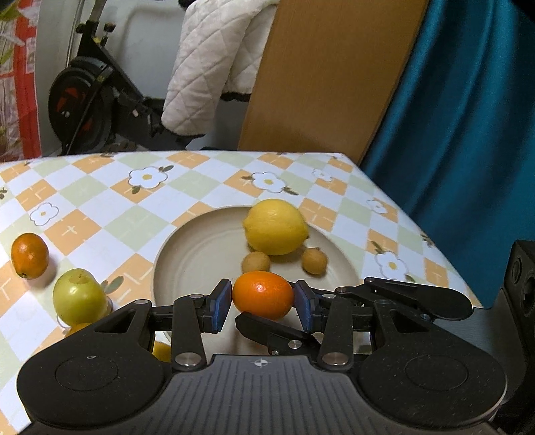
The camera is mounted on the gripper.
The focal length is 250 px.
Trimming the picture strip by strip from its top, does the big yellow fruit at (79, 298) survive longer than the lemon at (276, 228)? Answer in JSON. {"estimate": "yes"}
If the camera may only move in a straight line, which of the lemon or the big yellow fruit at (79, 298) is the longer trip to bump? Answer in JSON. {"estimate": "the lemon"}
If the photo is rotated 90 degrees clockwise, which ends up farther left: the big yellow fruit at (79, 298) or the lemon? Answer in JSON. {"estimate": "the big yellow fruit"}
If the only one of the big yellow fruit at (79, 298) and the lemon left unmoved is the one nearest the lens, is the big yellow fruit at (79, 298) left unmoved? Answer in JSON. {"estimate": "yes"}
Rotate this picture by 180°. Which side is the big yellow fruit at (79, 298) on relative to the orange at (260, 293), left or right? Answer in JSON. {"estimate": "right"}
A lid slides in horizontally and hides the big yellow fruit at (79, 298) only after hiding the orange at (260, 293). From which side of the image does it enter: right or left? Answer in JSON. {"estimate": "right"}
